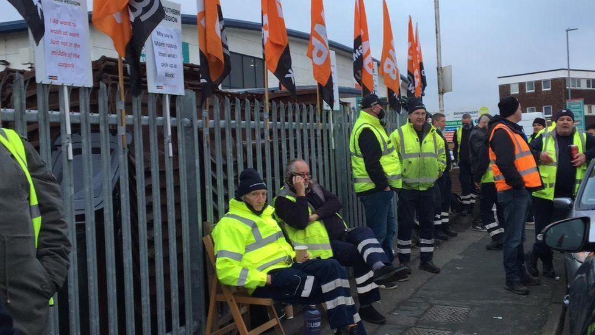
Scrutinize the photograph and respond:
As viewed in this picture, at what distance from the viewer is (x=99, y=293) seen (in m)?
3.98

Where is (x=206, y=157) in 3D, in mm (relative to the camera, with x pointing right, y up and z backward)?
(-708, 76, -4457)

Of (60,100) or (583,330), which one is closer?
(583,330)

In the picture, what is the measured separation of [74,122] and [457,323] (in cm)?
358

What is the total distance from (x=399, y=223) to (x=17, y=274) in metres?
5.24

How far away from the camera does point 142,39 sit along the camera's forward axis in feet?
12.4

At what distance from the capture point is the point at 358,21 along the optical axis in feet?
25.0

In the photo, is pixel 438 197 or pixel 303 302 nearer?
pixel 303 302

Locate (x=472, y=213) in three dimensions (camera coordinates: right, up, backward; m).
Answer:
(3.25, -0.85, -10.62)

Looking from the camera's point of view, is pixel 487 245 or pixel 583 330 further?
pixel 487 245

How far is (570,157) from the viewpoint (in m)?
6.54

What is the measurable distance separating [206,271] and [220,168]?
84 cm

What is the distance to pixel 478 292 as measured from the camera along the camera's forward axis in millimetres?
6020

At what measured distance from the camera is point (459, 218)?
35.1 ft

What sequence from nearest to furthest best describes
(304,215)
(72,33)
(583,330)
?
(583,330)
(72,33)
(304,215)

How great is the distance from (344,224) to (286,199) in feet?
2.42

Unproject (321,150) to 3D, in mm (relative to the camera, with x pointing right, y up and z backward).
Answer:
(263, 186, -6258)

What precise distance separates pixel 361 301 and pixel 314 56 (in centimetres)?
284

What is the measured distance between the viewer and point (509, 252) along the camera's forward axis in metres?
5.86

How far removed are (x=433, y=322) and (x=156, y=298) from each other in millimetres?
2463

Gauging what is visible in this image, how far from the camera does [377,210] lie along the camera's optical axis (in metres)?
6.18

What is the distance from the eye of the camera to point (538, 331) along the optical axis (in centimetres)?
480

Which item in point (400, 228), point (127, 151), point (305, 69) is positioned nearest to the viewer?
point (127, 151)
